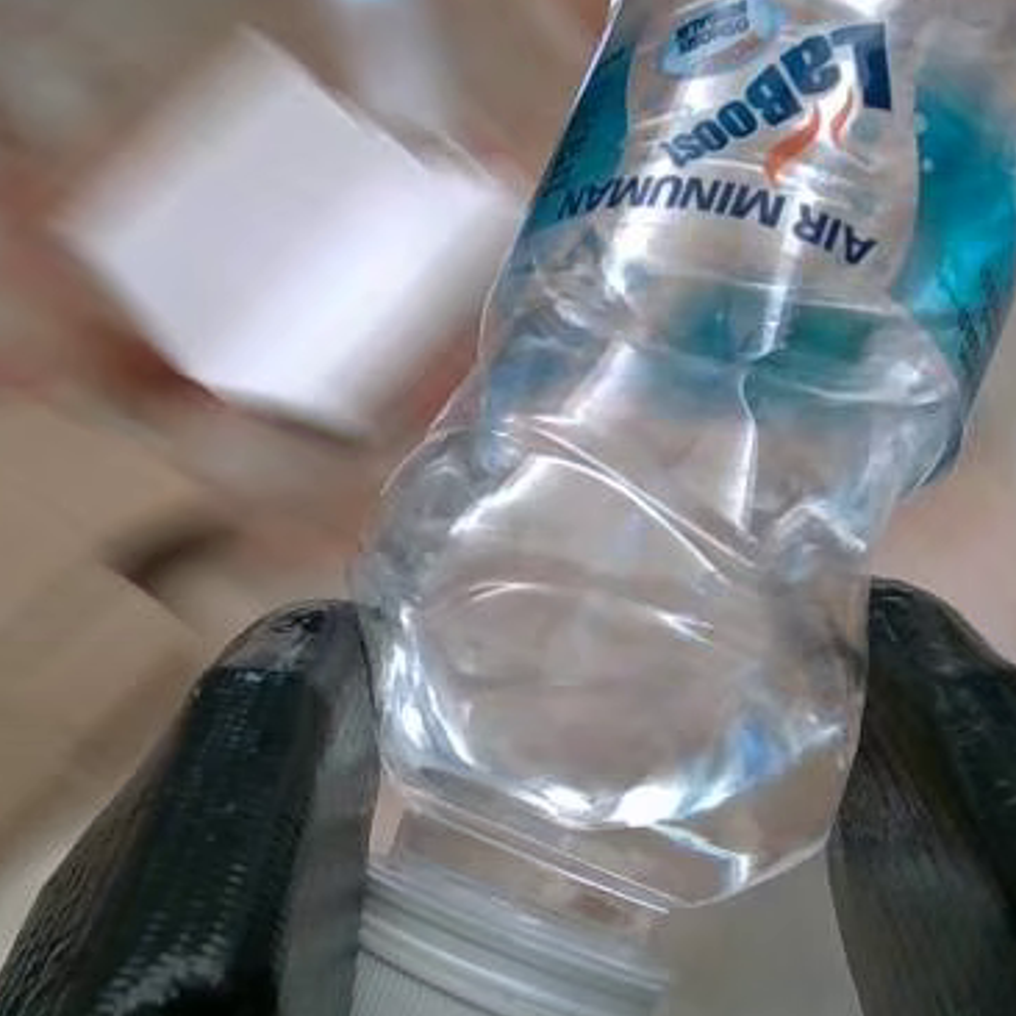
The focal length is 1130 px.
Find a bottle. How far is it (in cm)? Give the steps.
Position in the image: (742, 417)
Endpoints: (458, 394), (872, 541)
Size in the image = sqrt((872 - 458)**2 + (541 - 394)**2) = 439 px
Actual size ~ 4.0 cm
Depth = focal length * actual size / size in the image = 1130 * 4.0 / 439 = 10.3 cm
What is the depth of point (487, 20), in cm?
40.0
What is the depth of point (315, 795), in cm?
7.2
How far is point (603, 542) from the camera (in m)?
0.093
